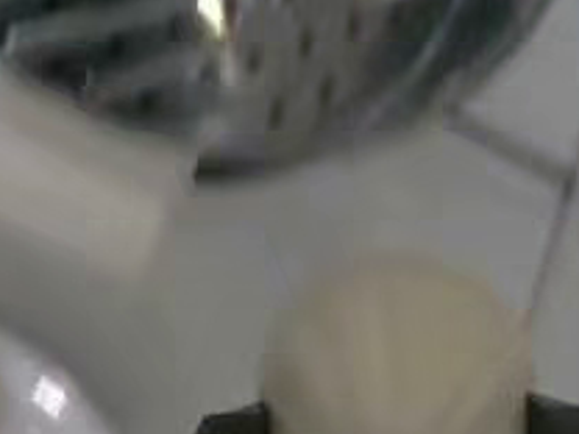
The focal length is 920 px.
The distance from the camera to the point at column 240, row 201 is 526mm.
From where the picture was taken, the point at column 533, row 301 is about 596mm away.
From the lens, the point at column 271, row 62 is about 365mm away.
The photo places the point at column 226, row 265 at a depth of 520mm.
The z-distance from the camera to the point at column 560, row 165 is 617mm.
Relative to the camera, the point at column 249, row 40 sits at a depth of 366mm.
